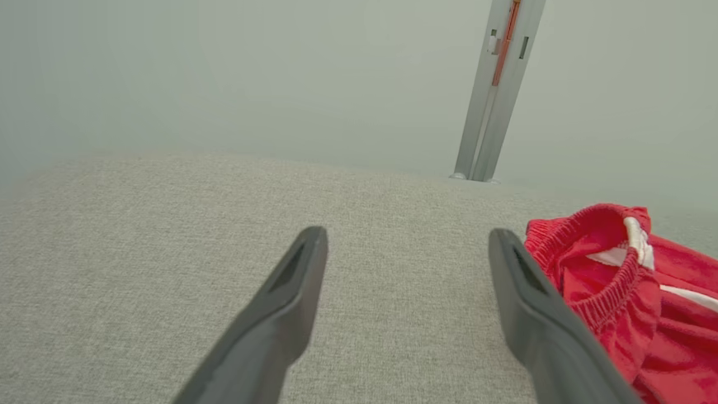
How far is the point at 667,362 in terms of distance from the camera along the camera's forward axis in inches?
8.18

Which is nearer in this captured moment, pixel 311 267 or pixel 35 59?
pixel 311 267

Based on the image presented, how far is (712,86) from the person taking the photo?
2.141 feet

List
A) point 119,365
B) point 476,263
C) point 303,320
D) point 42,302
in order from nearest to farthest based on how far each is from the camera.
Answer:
point 303,320 → point 119,365 → point 42,302 → point 476,263

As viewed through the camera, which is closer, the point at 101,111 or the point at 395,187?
the point at 395,187

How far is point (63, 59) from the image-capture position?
718 millimetres

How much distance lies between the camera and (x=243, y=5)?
2.169 feet

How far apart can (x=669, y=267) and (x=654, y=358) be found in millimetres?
83

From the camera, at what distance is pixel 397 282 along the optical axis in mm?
281

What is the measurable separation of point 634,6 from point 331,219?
624 mm

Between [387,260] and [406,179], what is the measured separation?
164 mm

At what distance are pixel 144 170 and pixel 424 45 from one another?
18.54 inches

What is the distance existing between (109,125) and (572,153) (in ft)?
2.818

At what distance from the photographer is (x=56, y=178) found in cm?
39.3

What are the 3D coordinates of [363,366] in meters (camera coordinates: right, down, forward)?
(0.003, 0.092, 0.221)

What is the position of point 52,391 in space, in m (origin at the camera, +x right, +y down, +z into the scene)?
(-0.150, 0.093, 0.201)

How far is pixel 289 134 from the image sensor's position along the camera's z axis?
0.760 metres

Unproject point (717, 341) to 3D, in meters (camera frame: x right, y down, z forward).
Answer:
(0.204, 0.079, 0.203)

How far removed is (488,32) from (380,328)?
0.579 meters

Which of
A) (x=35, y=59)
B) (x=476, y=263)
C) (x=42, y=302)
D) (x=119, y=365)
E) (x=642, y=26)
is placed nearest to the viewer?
(x=119, y=365)

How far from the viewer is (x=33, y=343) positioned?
0.734 feet

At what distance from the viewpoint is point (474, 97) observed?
0.705 metres
